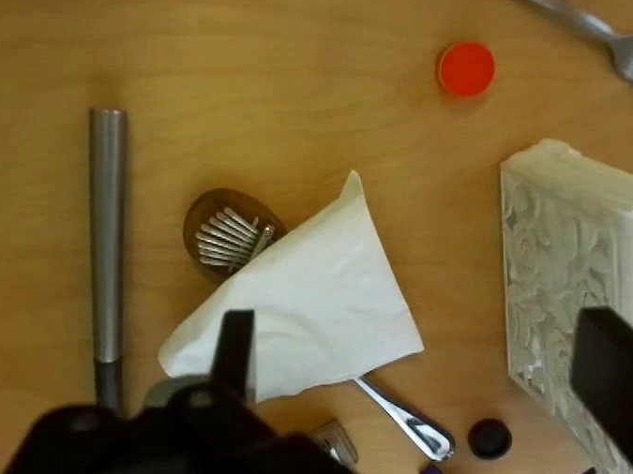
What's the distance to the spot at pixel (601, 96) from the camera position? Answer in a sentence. Measured from the camera, the spot at pixel (601, 96) is 0.445 m away.
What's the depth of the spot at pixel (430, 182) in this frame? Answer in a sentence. From where the picture was taken, the spot at pixel (430, 182) is about 0.452 m away.
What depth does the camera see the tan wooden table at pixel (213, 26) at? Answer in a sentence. Seen from the camera, the tan wooden table at pixel (213, 26) lies at a depth of 0.411 m.
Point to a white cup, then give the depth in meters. I don't see any white cup in this image.
